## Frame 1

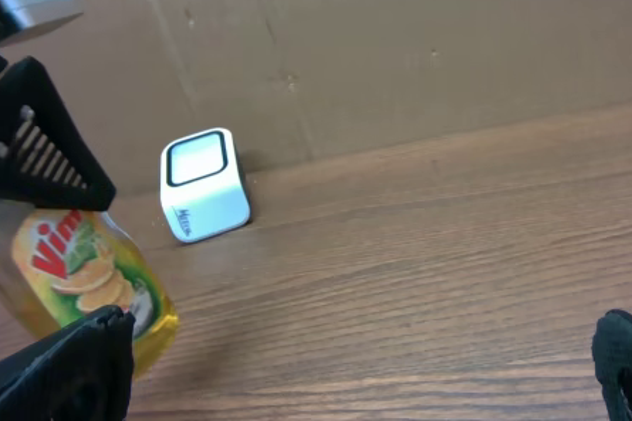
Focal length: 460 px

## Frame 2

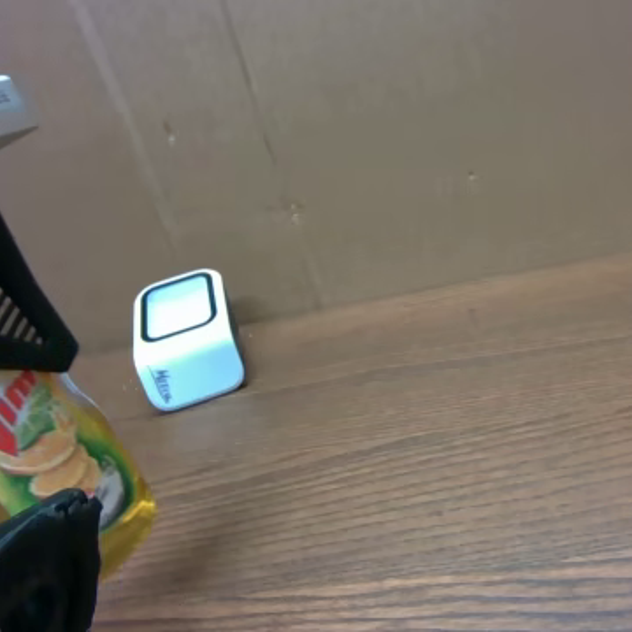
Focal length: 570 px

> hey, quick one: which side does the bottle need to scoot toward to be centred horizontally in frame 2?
right
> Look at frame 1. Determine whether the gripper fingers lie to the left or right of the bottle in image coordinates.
right
